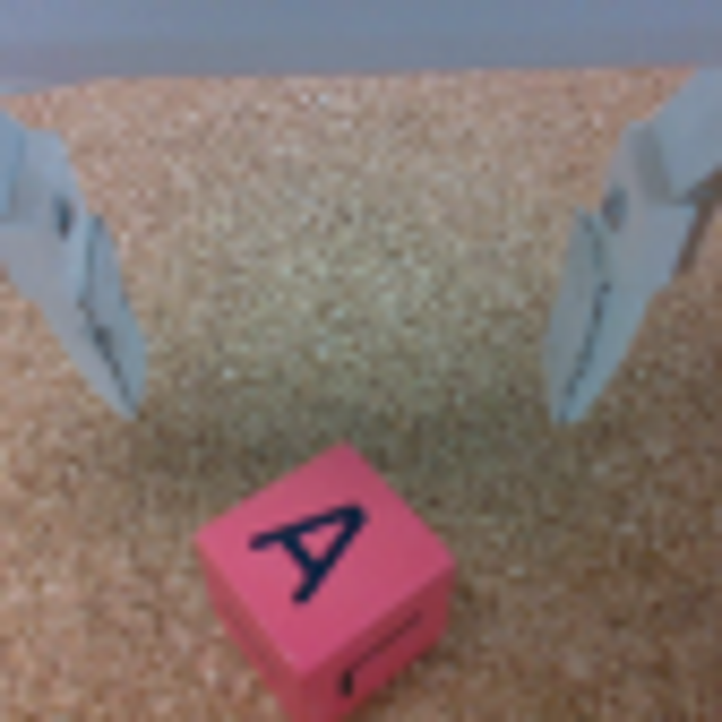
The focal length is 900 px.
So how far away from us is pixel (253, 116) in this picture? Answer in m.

about 0.320 metres

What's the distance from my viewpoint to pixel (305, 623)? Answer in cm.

about 15.5 centimetres

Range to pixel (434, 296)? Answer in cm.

about 25.9 centimetres

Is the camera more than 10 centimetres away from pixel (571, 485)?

yes

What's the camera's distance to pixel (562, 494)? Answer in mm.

about 215 millimetres

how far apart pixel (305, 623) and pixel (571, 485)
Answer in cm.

about 8.6 centimetres

